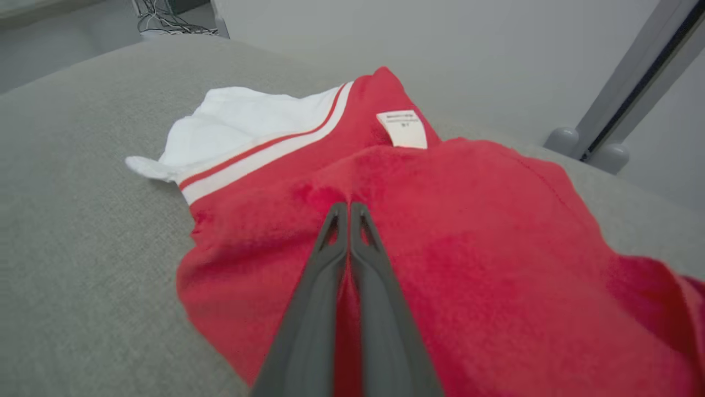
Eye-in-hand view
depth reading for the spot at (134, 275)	4.9 in
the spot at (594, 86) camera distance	14.3 in
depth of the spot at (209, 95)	9.0 in
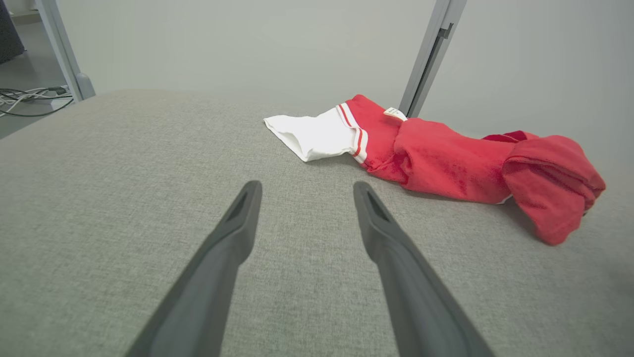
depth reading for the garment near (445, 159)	9.2 in
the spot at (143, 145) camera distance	10.4 in
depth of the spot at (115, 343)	5.0 in
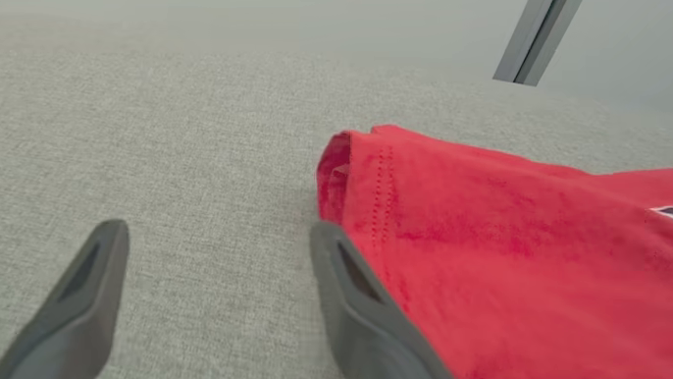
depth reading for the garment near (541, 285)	8.2 in
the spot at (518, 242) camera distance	8.4 in
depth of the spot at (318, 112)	12.4 in
